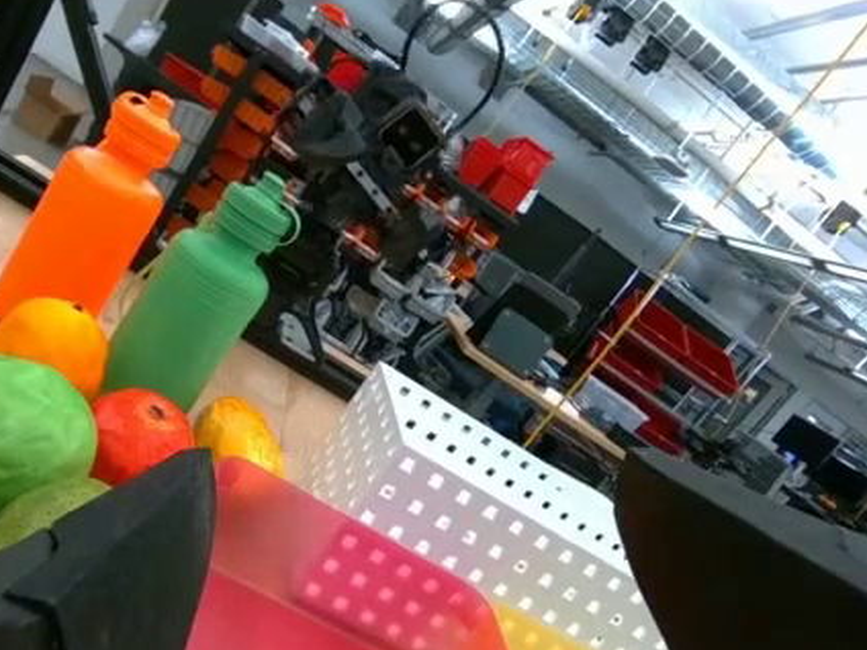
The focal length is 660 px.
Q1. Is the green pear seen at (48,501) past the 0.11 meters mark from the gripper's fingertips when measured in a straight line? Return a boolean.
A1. true

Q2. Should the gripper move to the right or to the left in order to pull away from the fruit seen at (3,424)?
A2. right

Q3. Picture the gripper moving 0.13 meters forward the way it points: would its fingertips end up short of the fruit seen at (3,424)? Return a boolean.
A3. true

